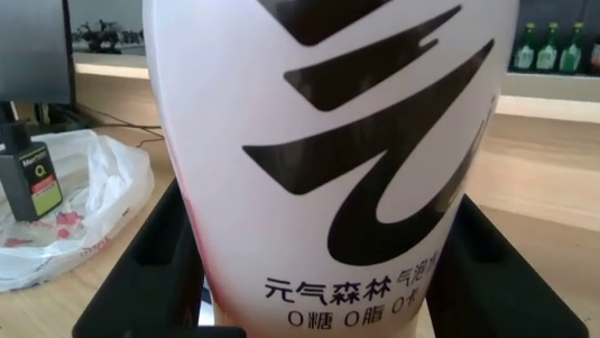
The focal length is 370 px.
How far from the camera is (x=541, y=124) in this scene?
1.457ft

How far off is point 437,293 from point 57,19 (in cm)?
85.7

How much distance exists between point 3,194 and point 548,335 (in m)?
0.69

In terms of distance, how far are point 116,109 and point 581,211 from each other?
913 millimetres

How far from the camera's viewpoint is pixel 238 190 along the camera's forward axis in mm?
65

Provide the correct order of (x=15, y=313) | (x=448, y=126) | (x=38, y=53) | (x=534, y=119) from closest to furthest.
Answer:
(x=448, y=126) → (x=15, y=313) → (x=534, y=119) → (x=38, y=53)

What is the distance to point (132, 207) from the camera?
0.47 meters

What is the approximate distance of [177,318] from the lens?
72 mm

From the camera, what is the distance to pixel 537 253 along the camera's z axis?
427mm

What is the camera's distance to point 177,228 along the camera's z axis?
0.298 ft

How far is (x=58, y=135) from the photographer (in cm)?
55.0

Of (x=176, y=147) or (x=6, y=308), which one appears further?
(x=6, y=308)

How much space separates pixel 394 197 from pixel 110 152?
1.816ft

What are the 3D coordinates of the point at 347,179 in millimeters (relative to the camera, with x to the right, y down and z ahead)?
(8, 2, 62)

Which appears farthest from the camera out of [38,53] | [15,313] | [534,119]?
[38,53]

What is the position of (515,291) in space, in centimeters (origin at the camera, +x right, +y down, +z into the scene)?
(4.3, 2.4, 7.6)

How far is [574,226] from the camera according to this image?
471 millimetres

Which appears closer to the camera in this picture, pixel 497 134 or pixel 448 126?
pixel 448 126

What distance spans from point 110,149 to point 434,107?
0.57m

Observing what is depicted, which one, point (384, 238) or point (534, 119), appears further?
point (534, 119)

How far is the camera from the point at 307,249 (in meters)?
0.07

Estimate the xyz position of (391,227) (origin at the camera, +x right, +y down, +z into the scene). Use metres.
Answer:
(0.017, 0.011, 0.070)

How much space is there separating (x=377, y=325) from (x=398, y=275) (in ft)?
0.05
